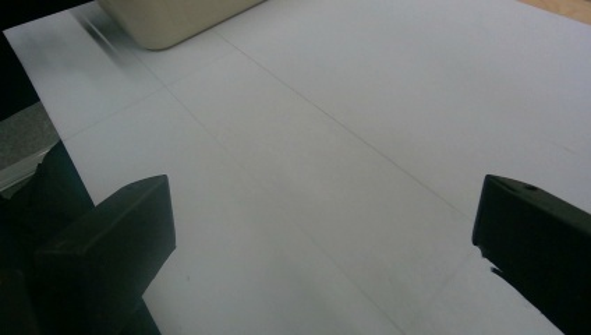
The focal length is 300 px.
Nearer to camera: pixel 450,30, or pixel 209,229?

pixel 209,229

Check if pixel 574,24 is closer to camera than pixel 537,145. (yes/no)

no

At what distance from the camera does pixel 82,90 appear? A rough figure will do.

32 cm

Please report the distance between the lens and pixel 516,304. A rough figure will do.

18 cm

